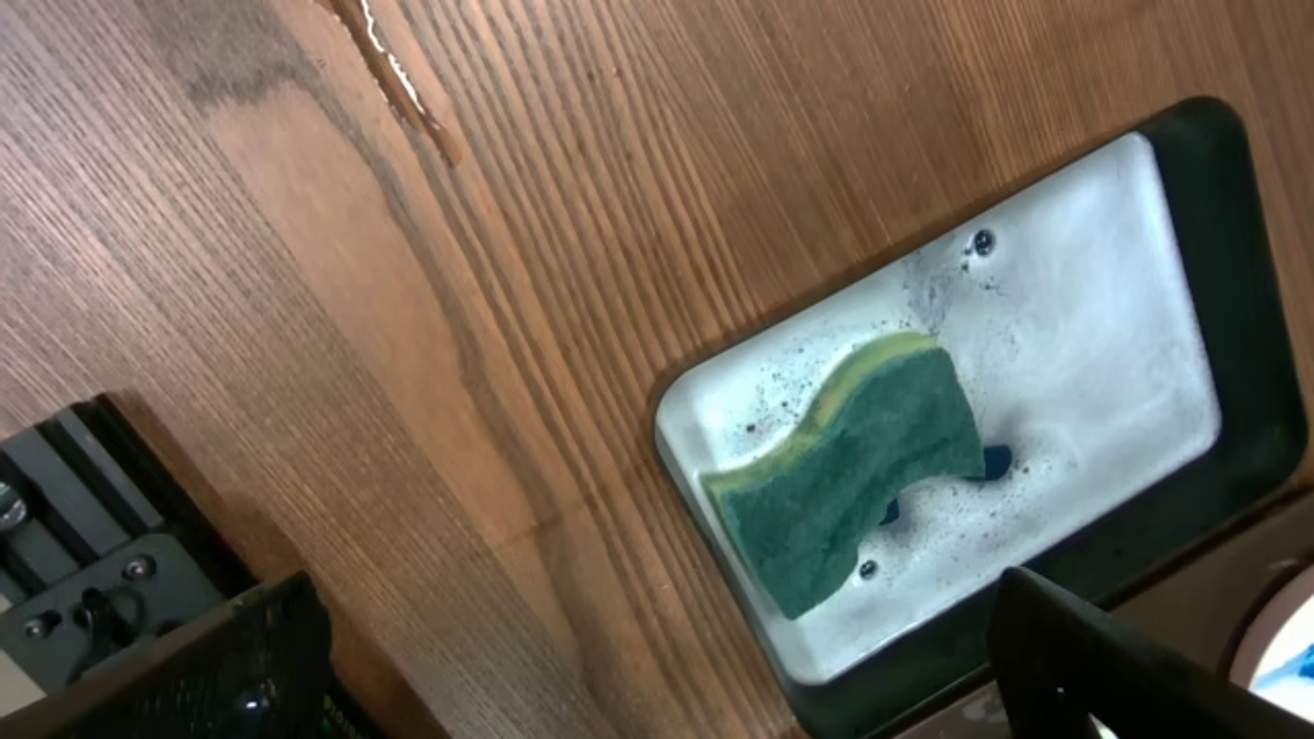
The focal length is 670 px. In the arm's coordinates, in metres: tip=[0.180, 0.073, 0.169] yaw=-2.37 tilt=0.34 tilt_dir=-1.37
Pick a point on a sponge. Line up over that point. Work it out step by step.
Sponge: pixel (863, 462)
Spot straight below the gripper: (571, 377)
Gap right in the image ≈ 0.113 m
Gap up in the image ≈ -0.032 m
Image right, in the arm's axes = (cos(yaw), sin(yaw)) = (cos(-2.37), sin(-2.37)) = (-0.717, -0.697)
Image up, in the arm's axes = (-sin(yaw), cos(yaw)) = (0.697, -0.717)
Move = gap right × image right + gap up × image up = 0.113 × (-0.717, -0.697) + (-0.032) × (0.697, -0.717) = (-0.103, -0.056) m
New position = tip + move = (0.180, 0.073) + (-0.103, -0.056) = (0.077, 0.017) m
Length of the move = √((-0.103)² + (-0.056)²) = 0.117 m
Lined up already (within 0.02 m)? 0.117 ≥ 0.02, so no
